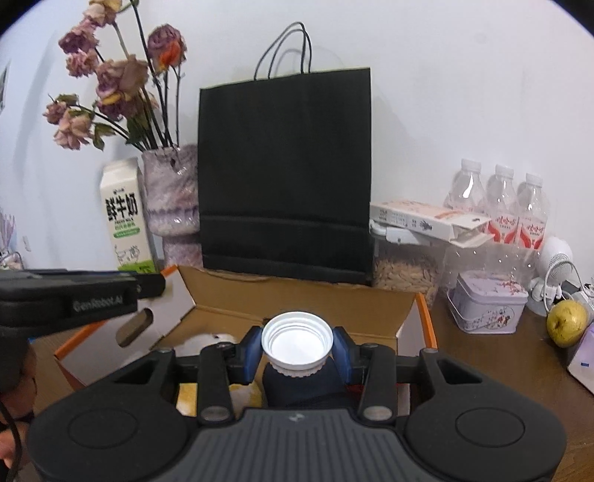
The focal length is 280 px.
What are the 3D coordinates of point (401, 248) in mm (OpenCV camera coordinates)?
(140, -25, 358)

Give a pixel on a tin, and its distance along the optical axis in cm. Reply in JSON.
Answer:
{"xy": [486, 307], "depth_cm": 30.5}

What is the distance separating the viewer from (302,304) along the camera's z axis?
13.53 inches

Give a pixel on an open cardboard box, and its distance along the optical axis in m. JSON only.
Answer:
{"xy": [297, 299], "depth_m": 0.342}

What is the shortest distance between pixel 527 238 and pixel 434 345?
0.988ft

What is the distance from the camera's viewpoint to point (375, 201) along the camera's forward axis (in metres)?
0.438

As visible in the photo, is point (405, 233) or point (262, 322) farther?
point (262, 322)

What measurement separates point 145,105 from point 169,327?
341 mm

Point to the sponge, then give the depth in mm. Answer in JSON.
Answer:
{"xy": [246, 397], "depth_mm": 193}

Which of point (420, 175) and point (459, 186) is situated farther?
point (420, 175)

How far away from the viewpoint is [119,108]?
0.939ft

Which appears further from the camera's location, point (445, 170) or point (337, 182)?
point (445, 170)

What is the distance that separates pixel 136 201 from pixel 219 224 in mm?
164

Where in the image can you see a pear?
(565, 323)

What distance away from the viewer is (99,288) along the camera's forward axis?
10.0cm

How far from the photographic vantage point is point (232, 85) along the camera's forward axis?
32.0cm

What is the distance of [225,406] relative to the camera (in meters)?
0.060

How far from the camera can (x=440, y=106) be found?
0.341 metres

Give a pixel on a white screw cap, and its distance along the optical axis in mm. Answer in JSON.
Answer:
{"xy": [296, 340], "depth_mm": 140}

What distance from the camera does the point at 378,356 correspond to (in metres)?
0.088

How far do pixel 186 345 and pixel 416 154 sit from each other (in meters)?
0.420

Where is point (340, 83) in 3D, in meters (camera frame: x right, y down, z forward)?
(0.051, -0.221, 0.274)
